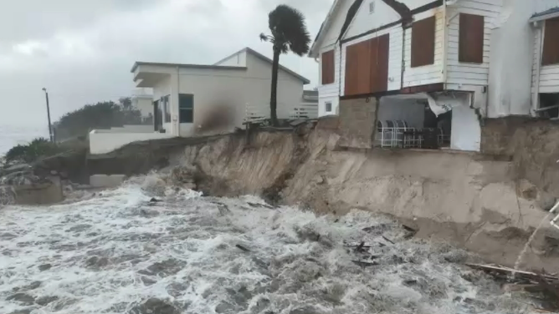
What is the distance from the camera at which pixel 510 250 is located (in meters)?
9.77

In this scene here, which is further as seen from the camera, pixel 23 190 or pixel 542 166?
pixel 23 190

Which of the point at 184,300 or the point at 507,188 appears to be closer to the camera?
the point at 184,300

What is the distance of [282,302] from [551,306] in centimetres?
488

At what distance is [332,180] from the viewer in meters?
15.4

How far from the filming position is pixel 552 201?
9.67m

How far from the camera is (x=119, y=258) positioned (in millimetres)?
10016

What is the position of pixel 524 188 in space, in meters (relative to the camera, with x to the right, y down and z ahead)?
(5.85, 0.75, 10.18)

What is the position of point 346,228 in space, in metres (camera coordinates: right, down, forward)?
(1.96, 2.10, 12.52)

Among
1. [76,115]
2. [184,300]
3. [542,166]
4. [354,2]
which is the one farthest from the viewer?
[76,115]

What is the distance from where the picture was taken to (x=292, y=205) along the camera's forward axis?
15.8 meters

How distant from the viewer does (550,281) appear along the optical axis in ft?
27.7

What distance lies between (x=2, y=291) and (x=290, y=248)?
6187 millimetres

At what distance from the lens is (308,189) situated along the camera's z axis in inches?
623

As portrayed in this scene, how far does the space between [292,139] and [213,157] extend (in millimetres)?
4187

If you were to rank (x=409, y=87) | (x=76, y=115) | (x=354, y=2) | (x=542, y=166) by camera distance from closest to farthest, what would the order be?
1. (x=542, y=166)
2. (x=409, y=87)
3. (x=354, y=2)
4. (x=76, y=115)

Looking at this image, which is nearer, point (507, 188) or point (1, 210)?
point (507, 188)

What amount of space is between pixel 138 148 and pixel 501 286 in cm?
1668

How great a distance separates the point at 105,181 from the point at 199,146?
458 cm

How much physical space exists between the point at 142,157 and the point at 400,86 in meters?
12.7

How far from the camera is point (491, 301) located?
801 centimetres

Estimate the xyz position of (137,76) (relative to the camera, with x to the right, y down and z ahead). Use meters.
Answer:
(-7.63, -4.34, 22.91)

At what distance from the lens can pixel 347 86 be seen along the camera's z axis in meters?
16.0
